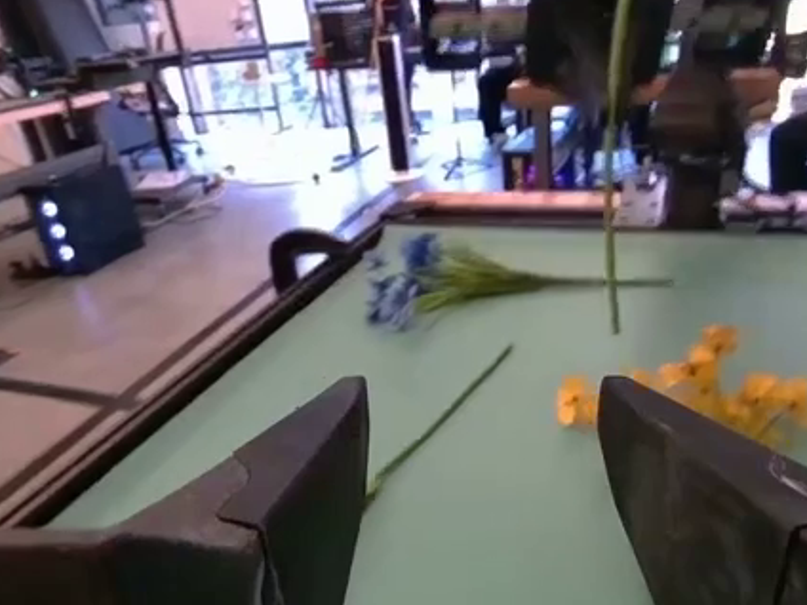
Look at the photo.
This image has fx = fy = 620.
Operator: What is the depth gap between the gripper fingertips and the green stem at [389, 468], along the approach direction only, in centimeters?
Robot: 23.4
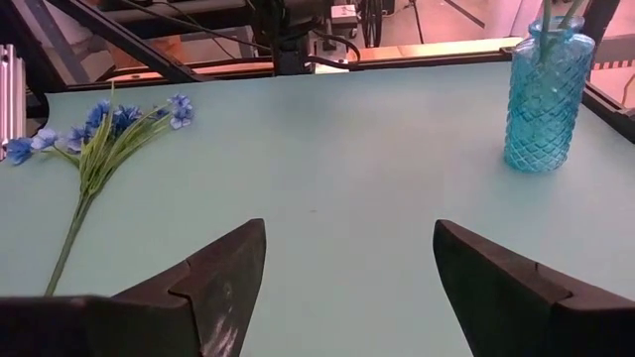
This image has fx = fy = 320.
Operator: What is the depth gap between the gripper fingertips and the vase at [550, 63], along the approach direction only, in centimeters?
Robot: 18.1
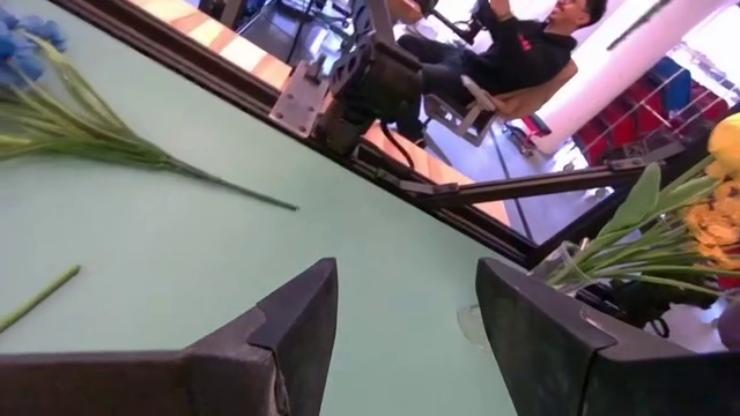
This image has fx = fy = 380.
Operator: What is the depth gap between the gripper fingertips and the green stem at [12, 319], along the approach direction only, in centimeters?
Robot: 7.4
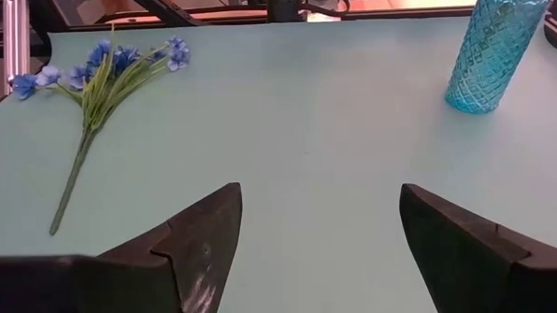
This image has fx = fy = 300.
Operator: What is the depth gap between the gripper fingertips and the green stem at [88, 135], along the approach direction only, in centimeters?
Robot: 21.4
